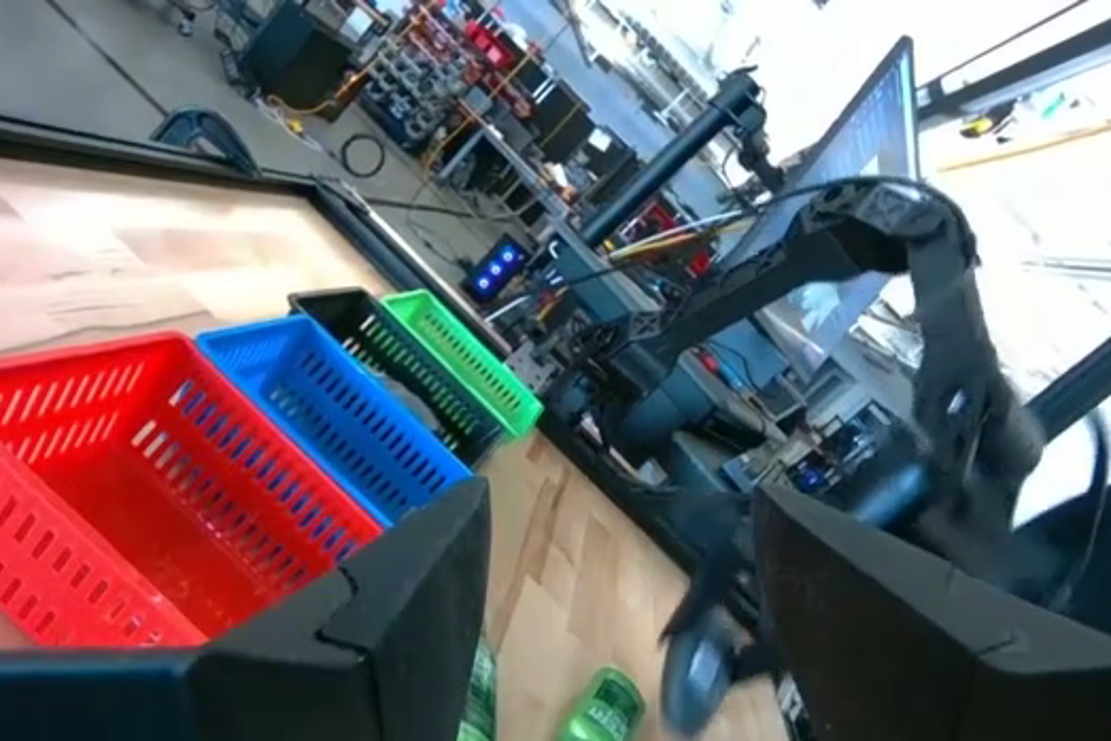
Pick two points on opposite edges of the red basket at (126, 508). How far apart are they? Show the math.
Real size: about 12.2 cm
Edge pixels: (3, 608), (225, 383)
Size in pixels = sqrt((225 - 3)^2 + (608 - 383)^2) = 316 px
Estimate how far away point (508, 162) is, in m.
4.204
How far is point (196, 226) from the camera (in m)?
0.546
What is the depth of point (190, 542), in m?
0.314
